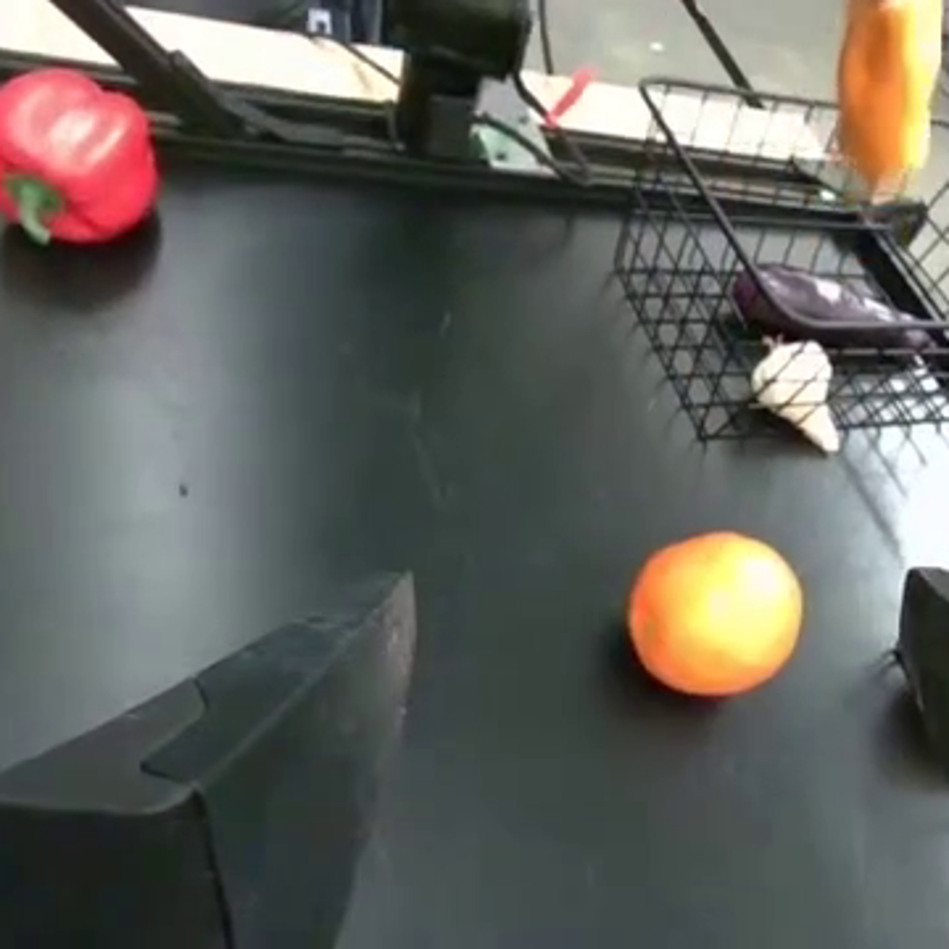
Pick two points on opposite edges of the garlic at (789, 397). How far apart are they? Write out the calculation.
Actual size ≈ 4.3 cm
Edge pixels: (757, 401), (828, 393)
Size in the image = sqrt((828 - 757)^2 + (401 - 393)^2) = 71 px
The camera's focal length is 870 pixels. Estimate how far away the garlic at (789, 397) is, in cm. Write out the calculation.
Distance from the camera = focal length * actual size / size in the image = 870 * 4.3 / 71 = 52.7 cm
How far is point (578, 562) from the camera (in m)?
0.438
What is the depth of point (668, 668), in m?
0.374
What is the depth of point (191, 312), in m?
0.461
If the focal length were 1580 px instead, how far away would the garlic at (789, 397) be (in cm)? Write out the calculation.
Distance from the camera = focal length * actual size / size in the image = 1580 * 4.3 / 71 = 95.7 cm
